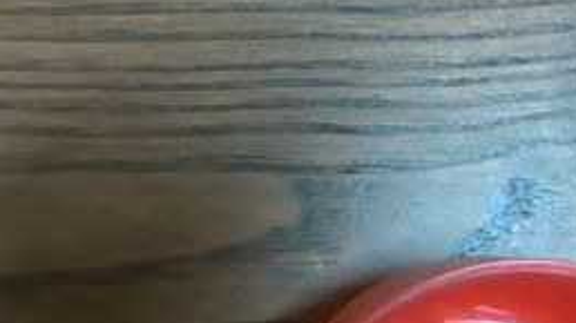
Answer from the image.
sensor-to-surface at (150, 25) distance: 13 cm
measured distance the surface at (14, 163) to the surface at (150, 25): 3 cm
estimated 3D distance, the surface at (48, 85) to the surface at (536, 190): 9 cm
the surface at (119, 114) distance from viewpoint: 12 cm
